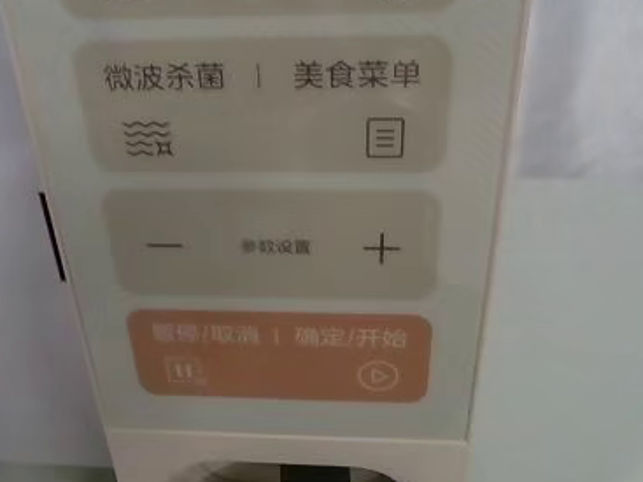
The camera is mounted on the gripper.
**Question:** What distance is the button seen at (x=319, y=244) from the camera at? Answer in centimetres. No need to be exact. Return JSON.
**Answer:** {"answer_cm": 12}

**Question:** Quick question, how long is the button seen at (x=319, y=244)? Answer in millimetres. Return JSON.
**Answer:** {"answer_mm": 57}

